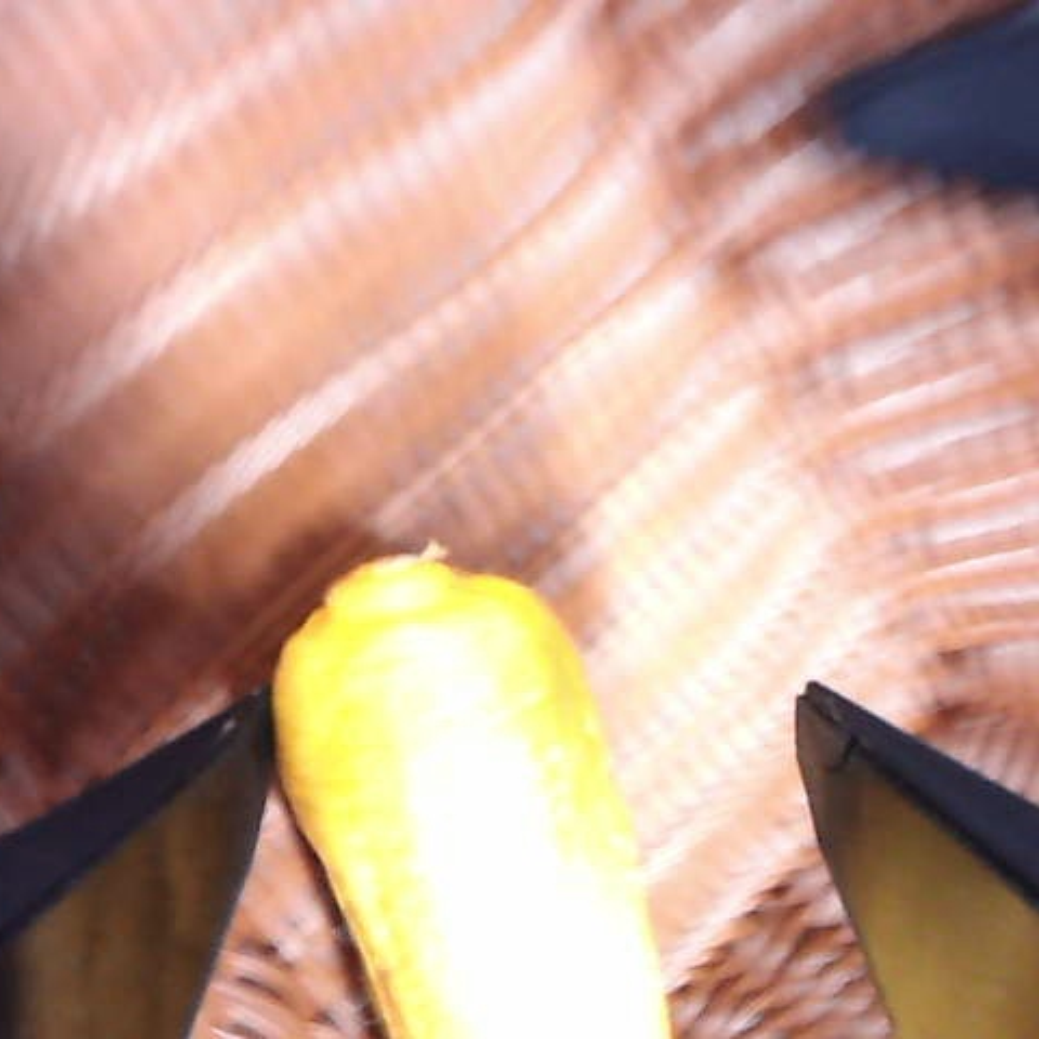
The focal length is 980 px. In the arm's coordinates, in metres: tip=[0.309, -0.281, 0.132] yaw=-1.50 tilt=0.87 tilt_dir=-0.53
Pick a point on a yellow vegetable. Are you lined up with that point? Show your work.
Yellow vegetable: at (457, 801)
Where the gripper would land if lowered straight down: (537, 719)
Error right in the picture ≈ -0.011 m
Error up in the picture ≈ -0.011 m
Picture right, in the arm's axes = (cos(yaw), sin(yaw)) = (cos(-1.50), sin(-1.50)) = (0.071, -0.997)
Picture up, in the arm's axes = (-sin(yaw), cos(yaw)) = (0.997, 0.071)
Move = error right × picture right + error up × picture up = -0.011 × (0.071, -0.997) + (-0.011) × (0.997, 0.071) = (-0.012, 0.010) m
Target = tip + move = (0.309, -0.281) + (-0.012, 0.010) = (0.297, -0.271) m
Distance to move = √((-0.012)² + 0.010²) = 0.016 m
Lined up (within 0.02 m)? 0.016 < 0.02, so yes
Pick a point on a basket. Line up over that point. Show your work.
Basket: at (234, 297)
Where the gripper would land if lowered straight down: (537, 719)
Error right in the picture ≈ -0.040 m
Error up in the picture ≈ 0.062 m
Picture right, in the arm's axes = (cos(yaw), sin(yaw)) = (cos(-1.50), sin(-1.50)) = (0.071, -0.997)
Picture up, in the arm's axes = (-sin(yaw), cos(yaw)) = (0.997, 0.071)
Move = error right × picture right + error up × picture up = -0.040 × (0.071, -0.997) + 0.062 × (0.997, 0.071) = (0.059, 0.044) m
Target = tip + move = (0.309, -0.281) + (0.059, 0.044) = (0.368, -0.237) m
Distance to move = √(0.059² + 0.044²) = 0.074 m
Lined up to begin with (within 0.02 m)? 0.074 ≥ 0.02, so no
